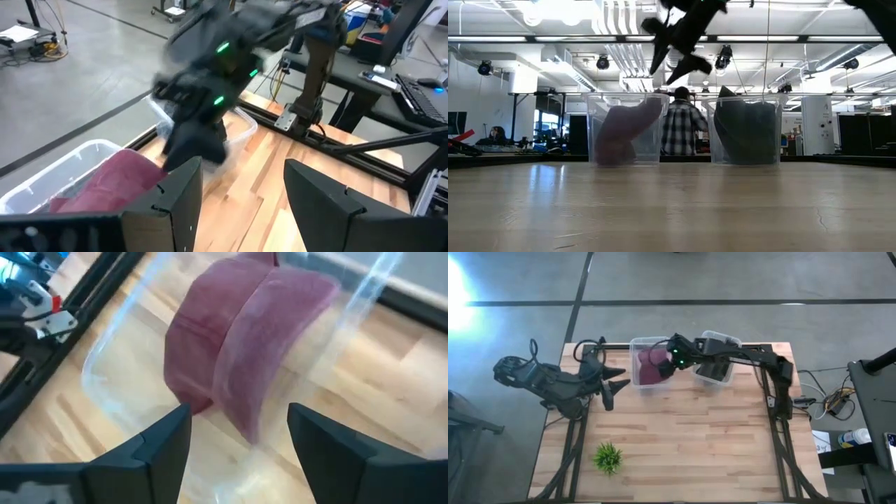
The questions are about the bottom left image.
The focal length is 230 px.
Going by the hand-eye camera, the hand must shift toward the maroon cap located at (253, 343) up.
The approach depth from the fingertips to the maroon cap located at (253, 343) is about 68 mm.
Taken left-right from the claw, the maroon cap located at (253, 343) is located 11 mm right.
